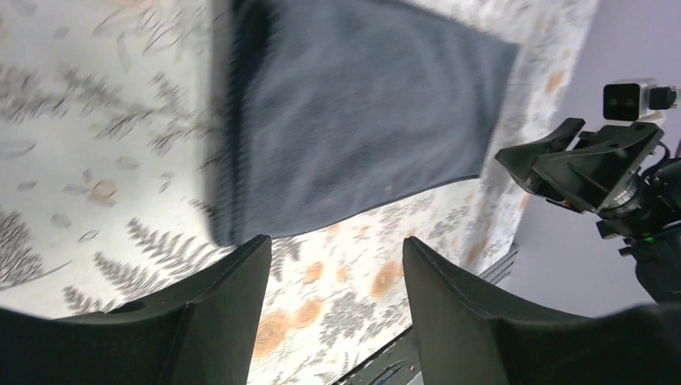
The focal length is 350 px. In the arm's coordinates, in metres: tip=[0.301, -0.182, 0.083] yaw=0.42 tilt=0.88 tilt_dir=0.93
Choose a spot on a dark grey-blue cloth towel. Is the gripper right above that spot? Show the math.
Dark grey-blue cloth towel: at (367, 80)
Where the gripper would land: (244, 189)
Offset right in the picture ≈ 0.101 m
Offset up in the picture ≈ 0.047 m
Picture right, in the arm's axes = (cos(yaw), sin(yaw)) = (cos(0.42), sin(0.42)) = (0.913, 0.408)
Picture up, in the arm's axes = (-sin(yaw), cos(yaw)) = (-0.408, 0.913)
Move = offset right × picture right + offset up × picture up = 0.101 × (0.913, 0.408) + 0.047 × (-0.408, 0.913) = (0.073, 0.084) m
New position = tip + move = (0.301, -0.182) + (0.073, 0.084) = (0.374, -0.098) m
Length of the move = √(0.073² + 0.084²) = 0.111 m
Lined up (within 0.02 m)? 0.111 ≥ 0.02, so no
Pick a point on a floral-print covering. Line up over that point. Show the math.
Floral-print covering: at (109, 122)
Where the gripper would land: (244, 189)
Offset right in the picture ≈ -0.054 m
Offset up in the picture ≈ 0.048 m
Picture right, in the arm's axes = (cos(yaw), sin(yaw)) = (cos(0.42), sin(0.42)) = (0.913, 0.408)
Picture up, in the arm's axes = (-sin(yaw), cos(yaw)) = (-0.408, 0.913)
Move = offset right × picture right + offset up × picture up = -0.054 × (0.913, 0.408) + 0.048 × (-0.408, 0.913) = (-0.069, 0.022) m
New position = tip + move = (0.301, -0.182) + (-0.069, 0.022) = (0.232, -0.160) m
Length of the move = √((-0.069)² + 0.022²) = 0.072 m
Lined up before moving (within 0.02 m)? 0.072 ≥ 0.02, so no
